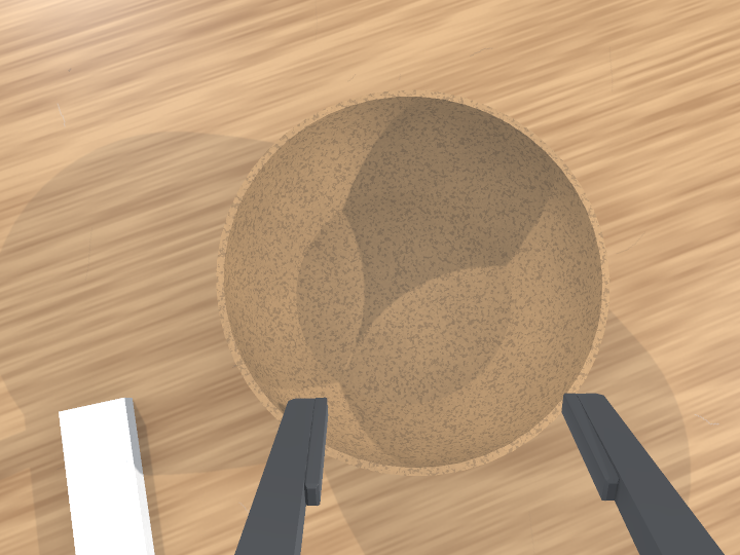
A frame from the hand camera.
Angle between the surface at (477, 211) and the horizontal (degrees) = 47°
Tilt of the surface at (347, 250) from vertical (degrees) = 90°
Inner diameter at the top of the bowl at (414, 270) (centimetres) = 8.3 centimeters
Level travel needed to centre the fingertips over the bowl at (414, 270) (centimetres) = 2.9 centimeters
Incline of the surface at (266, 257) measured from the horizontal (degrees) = 59°
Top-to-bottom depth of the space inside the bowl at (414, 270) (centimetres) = 2.9 centimeters
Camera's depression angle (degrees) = 78°
